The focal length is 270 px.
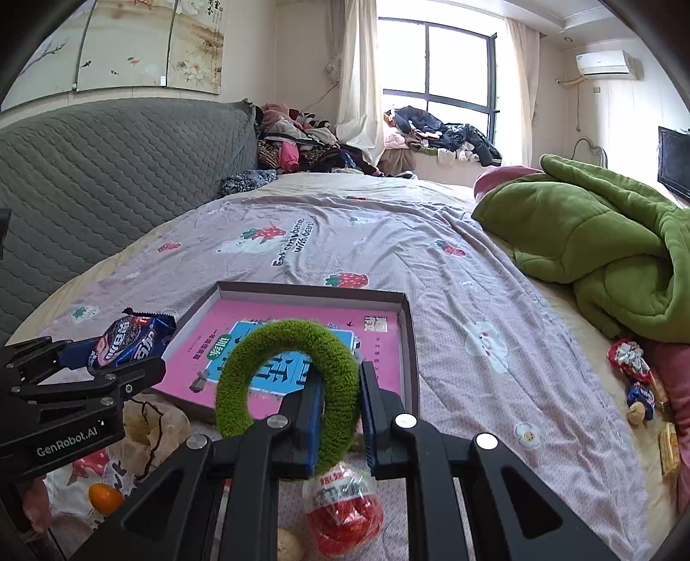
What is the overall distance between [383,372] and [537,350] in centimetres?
22.8

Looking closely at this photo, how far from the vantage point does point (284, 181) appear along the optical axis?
1345 millimetres

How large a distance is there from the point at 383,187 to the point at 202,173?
2.950 ft

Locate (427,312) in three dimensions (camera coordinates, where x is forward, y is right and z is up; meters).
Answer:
(0.383, 0.126, -0.015)

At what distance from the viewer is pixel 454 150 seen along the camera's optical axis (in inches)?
89.50

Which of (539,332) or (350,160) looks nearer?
(539,332)

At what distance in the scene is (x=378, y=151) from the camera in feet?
7.080

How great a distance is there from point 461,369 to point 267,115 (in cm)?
211.5

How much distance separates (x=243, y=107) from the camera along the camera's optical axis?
1.390m

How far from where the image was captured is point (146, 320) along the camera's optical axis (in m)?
0.145

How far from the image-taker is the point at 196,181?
1.017 metres

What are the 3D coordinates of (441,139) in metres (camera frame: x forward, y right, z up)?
(2.294, 1.052, 1.729)

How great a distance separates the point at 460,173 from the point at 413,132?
2.174 feet

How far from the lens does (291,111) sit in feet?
5.695

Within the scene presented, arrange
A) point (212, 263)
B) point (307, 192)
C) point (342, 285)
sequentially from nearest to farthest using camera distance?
point (342, 285) < point (212, 263) < point (307, 192)

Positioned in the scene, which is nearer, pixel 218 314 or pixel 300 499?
pixel 300 499

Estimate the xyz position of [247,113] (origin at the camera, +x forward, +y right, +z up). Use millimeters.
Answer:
(1413, -660, 1313)

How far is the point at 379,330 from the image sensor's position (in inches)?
13.52

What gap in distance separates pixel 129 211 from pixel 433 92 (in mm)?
3414

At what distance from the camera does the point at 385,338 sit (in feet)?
1.085

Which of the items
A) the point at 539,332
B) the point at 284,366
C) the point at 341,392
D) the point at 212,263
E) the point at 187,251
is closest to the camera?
the point at 341,392

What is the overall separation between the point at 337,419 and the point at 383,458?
3.4 cm

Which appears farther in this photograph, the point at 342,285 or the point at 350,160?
the point at 350,160
